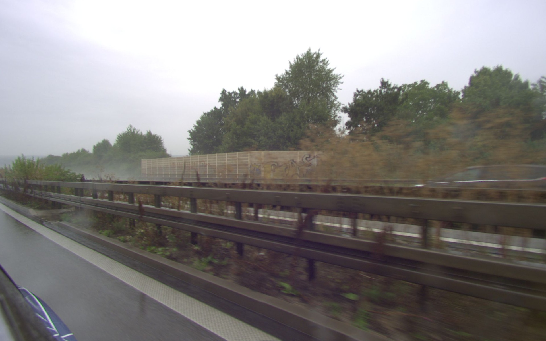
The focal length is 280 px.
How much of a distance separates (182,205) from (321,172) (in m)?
23.2

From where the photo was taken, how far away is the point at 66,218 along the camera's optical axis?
1020 cm

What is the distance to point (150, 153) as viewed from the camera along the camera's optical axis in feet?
234

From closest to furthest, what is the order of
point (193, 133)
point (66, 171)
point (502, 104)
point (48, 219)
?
1. point (48, 219)
2. point (66, 171)
3. point (502, 104)
4. point (193, 133)

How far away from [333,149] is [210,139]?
33610 mm

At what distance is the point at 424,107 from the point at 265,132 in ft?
71.6

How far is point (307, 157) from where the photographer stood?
32.0 metres

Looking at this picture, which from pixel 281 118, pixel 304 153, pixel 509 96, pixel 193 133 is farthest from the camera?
pixel 193 133

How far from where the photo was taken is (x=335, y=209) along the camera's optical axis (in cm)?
315

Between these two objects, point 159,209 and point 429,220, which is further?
point 159,209

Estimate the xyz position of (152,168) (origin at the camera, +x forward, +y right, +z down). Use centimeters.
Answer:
(4845, -1987, -14)

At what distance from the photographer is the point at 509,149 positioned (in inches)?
120

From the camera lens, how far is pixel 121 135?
77.4 meters

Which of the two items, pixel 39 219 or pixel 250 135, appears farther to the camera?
pixel 250 135

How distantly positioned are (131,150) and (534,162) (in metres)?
82.9

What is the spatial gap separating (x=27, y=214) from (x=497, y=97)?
32.7 metres

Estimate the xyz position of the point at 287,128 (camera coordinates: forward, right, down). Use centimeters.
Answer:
(3387, 218, -472)

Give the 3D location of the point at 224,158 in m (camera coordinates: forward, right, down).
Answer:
(35.56, -5.51, -1.41)

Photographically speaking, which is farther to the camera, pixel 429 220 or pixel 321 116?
pixel 321 116

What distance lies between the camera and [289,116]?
35.5 meters

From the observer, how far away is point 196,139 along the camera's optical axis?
196 ft

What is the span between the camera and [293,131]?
3320 centimetres

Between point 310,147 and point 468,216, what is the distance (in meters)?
31.4
